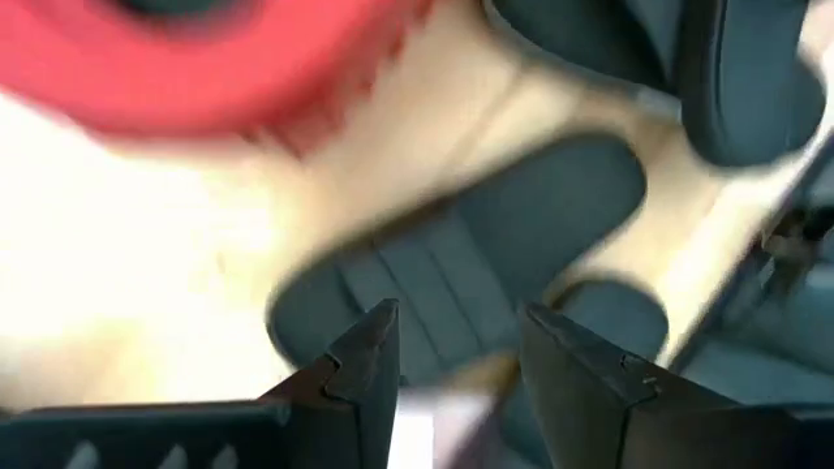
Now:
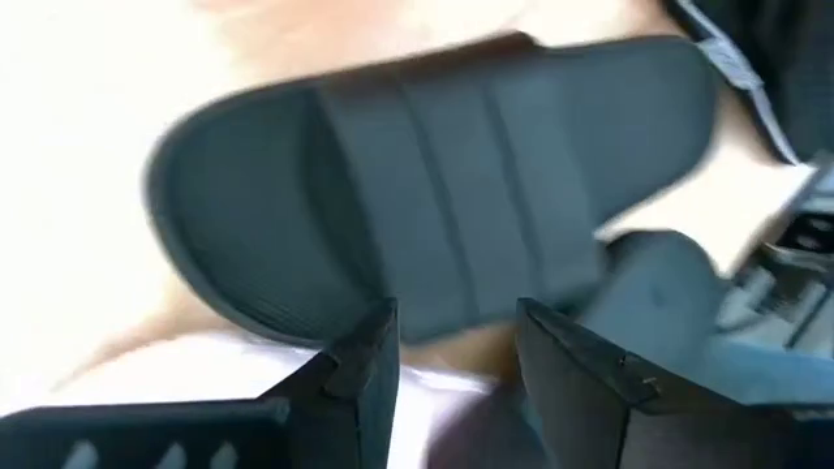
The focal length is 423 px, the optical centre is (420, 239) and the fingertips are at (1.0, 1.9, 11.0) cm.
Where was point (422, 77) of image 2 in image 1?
[386, 242]
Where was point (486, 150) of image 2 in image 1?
[428, 274]
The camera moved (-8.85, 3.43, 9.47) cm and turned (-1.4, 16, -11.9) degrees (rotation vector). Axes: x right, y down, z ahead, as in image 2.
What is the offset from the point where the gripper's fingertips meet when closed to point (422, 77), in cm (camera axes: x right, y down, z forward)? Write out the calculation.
Same point in image 1: (386, 242)
Lens distortion: small
Corrected for the turn = (386, 242) rotated by (1.4, -16, 11.9) degrees = (263, 211)
Disparity in x = 263 − 422 = -159 px
Pixels from centre = 263 − 420 = -157 px
Depth = (focal length × move right − pixels from centre × move ahead) ÷ disparity = (423 × (-8.85) − (-157) × 9.47) ÷ (-159) = (-3743.55 − (-1486.79)) ÷ (-159) = -2256.76 ÷ (-159) = 14.2 cm
Right of the camera = (x − centre x) × depth ÷ focal length = (422 − 420) × 14.2 ÷ 423 = 0.1 cm
Down from the camera = (y − centre y) × depth ÷ focal length = (77 − 239) × 14.2 ÷ 423 = -5.4 cm
Offset = (right, down, depth) − fingertips = (0.1, -5.4, 14.2) − (1.0, 1.9, 11.0) = (-0.9, -7.3, 3.2) cm
Would the fingertips close on that exact spot? no
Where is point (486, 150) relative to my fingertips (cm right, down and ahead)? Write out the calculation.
Same point in image 1: (428, 274)
Lens distortion: small
Corrected for the turn = (428, 274) rotated by (1.4, -16, 11.9) degrees = (302, 253)
Disparity in x = 302 − 486 = -184 px
Pixels from centre = 302 − 420 = -118 px
Depth = (focal length × move right − pixels from centre × move ahead) ÷ disparity = (423 × (-8.85) − (-118) × 9.47) ÷ (-184) = (-3743.55 − (-1117.46)) ÷ (-184) = -2626.09 ÷ (-184) = 14.3 cm
Right of the camera = (x − centre x) × depth ÷ focal length = (486 − 420) × 14.3 ÷ 423 = 2.2 cm
Down from the camera = (y − centre y) × depth ÷ focal length = (150 − 239) × 14.3 ÷ 423 = -3.0 cm
Offset = (right, down, depth) − fingertips = (2.2, -3.0, 14.3) − (1.0, 1.9, 11.0) = (1.2, -4.9, 3.3) cm
Would the fingertips close on that exact spot? no
